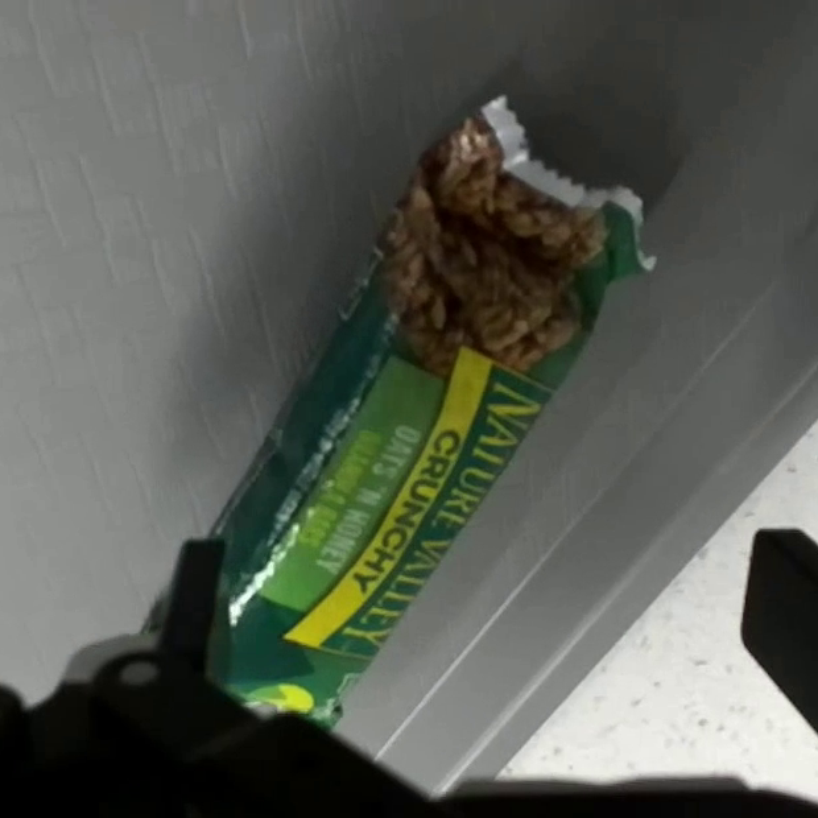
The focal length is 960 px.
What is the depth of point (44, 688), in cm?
21.6
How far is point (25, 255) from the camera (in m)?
0.169
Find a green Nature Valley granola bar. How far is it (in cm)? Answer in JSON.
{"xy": [447, 358], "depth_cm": 16.8}
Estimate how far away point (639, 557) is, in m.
0.215
